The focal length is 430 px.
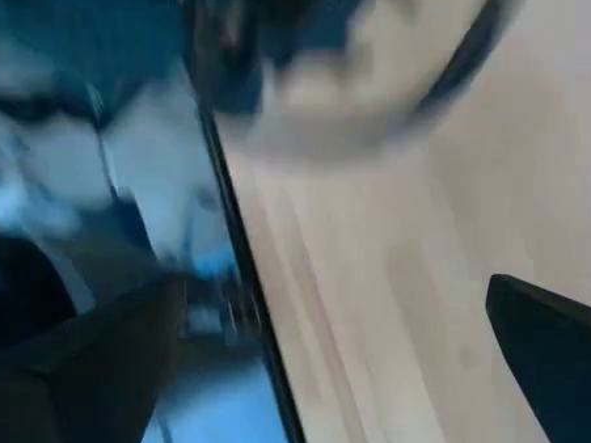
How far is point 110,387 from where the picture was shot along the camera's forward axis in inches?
2.92

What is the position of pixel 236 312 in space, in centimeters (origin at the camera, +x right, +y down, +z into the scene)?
(-7.7, 11.8, 55.5)

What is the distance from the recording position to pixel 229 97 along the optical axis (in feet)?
0.817

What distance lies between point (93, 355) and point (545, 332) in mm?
85

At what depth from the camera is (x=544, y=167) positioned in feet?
1.221

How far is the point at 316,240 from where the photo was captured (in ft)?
1.738

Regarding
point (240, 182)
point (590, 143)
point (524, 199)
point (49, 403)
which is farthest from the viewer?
point (240, 182)

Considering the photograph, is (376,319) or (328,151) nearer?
(376,319)

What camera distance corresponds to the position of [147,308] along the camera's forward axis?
3.40 inches

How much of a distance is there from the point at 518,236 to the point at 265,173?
0.327 metres

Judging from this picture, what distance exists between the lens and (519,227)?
38.5cm

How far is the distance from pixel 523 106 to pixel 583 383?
1.214 ft

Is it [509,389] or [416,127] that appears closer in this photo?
[509,389]

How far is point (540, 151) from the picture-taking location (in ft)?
1.228

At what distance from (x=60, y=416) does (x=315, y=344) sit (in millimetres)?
489

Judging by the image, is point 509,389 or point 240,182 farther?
point 240,182

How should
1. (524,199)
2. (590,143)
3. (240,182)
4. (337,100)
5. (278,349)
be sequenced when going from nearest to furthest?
(590,143) < (524,199) < (337,100) < (278,349) < (240,182)

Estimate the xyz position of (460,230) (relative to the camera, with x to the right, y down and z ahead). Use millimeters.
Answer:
(164, 8, 419)

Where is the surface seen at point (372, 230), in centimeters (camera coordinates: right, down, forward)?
(8.8, 1.0, 48.0)

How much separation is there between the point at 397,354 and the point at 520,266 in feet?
0.523

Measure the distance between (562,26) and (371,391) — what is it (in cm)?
40.8

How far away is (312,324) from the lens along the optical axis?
53.4 centimetres

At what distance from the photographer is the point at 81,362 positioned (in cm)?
6.6
